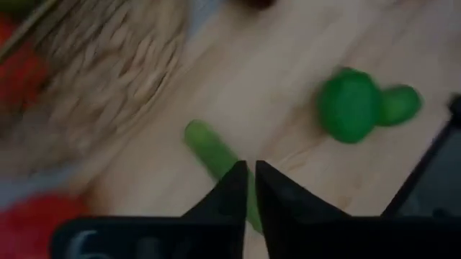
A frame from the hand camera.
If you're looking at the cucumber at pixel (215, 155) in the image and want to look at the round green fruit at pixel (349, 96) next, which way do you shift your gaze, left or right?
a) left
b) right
b)
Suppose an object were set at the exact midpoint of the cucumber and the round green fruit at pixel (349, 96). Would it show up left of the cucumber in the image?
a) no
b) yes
a)
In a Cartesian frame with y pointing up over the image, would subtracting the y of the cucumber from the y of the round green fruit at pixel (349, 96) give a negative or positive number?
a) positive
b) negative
a)
